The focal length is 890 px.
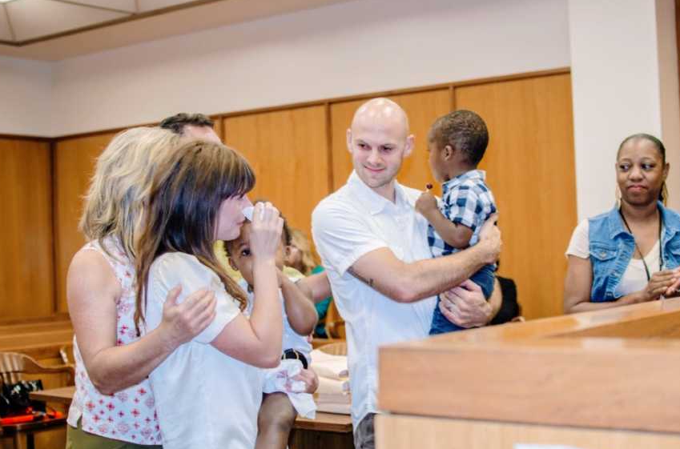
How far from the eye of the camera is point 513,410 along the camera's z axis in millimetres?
896

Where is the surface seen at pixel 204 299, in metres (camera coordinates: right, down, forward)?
(-0.26, 0.15, 1.73)

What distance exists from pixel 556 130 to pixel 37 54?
17.4 feet

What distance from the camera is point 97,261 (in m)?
1.91

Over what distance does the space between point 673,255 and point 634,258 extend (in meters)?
0.14

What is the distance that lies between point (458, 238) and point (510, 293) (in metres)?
2.57

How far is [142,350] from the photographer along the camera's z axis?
178 centimetres

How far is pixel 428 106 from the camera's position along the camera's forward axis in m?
6.78

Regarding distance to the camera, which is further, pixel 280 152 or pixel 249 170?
pixel 280 152

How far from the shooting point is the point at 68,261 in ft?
30.2

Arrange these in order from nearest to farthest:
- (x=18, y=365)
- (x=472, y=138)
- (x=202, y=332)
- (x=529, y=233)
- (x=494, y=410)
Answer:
(x=494, y=410), (x=202, y=332), (x=472, y=138), (x=18, y=365), (x=529, y=233)

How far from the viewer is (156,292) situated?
187cm

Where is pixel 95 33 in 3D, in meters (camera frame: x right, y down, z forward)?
(-2.18, -1.71, 7.89)

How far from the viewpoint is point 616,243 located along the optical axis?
10.8 feet

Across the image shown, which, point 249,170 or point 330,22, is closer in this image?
point 249,170

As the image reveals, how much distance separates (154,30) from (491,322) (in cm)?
469

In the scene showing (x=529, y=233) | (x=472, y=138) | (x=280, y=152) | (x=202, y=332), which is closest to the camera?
(x=202, y=332)

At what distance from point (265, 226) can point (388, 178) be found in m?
0.74

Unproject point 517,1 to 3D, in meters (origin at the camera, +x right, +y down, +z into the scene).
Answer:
(1.26, -1.59, 6.32)

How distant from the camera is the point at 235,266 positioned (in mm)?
2756

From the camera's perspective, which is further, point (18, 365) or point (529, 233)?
point (529, 233)

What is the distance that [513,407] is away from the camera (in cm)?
90

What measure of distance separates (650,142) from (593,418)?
9.20ft
